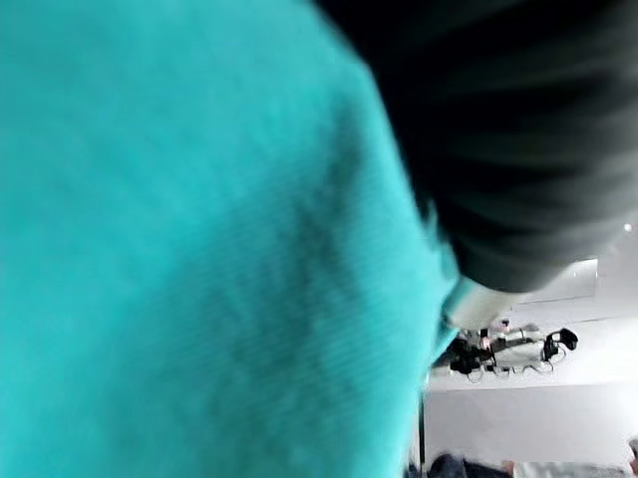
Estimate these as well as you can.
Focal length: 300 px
> The spot at pixel (262, 50) or the spot at pixel (616, 182): which one is farther away from the camera?
A) the spot at pixel (262, 50) B) the spot at pixel (616, 182)
B
> Check: the spot at pixel (42, 309) nearer than 28 mm to camera?
A) Yes B) No
B
> Find the distance between the spot at pixel (280, 119) and the camera.
A) 230 mm B) 71 mm C) 156 mm D) 105 mm
B
> What depth does the camera see the spot at pixel (145, 454) at?
A) 60 mm B) 129 mm
A
> What depth would a depth sensor at the camera report for the spot at pixel (294, 366)?
A) 11 mm B) 39 mm C) 21 mm D) 73 mm
D
> Checking: how far is the spot at pixel (317, 370) from my camera right now?
A) 146 mm B) 104 mm C) 74 mm D) 206 mm
C
